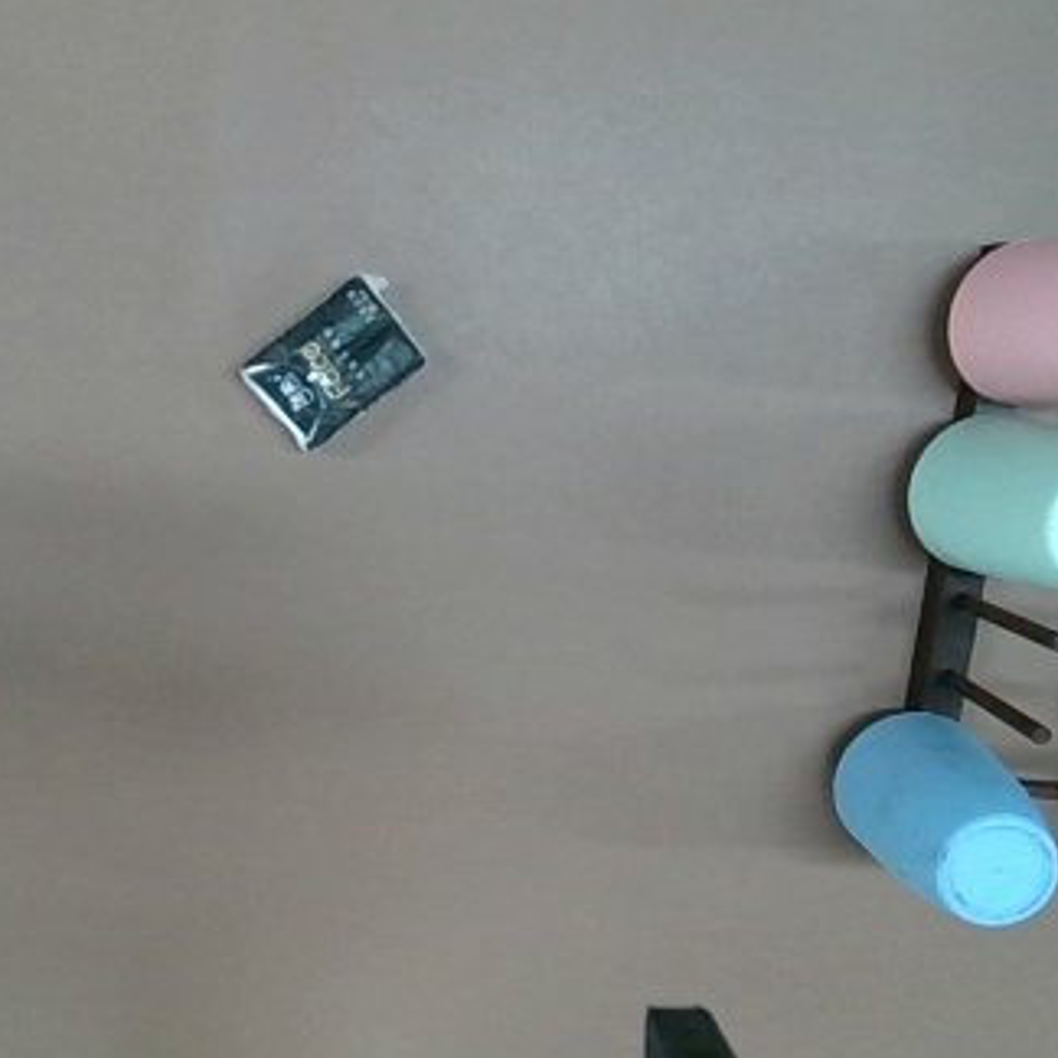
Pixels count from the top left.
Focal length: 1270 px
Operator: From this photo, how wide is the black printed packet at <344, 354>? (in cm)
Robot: Around 5.1 cm.
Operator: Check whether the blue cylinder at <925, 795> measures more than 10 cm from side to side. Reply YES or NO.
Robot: NO.
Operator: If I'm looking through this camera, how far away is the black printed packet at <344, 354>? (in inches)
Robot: Around 24.3 in.
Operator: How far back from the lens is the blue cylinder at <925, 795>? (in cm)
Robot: Around 56.6 cm.
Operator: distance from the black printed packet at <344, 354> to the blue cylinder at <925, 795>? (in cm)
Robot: Around 33.7 cm.
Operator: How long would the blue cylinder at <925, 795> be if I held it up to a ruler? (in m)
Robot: Around 0.121 m.
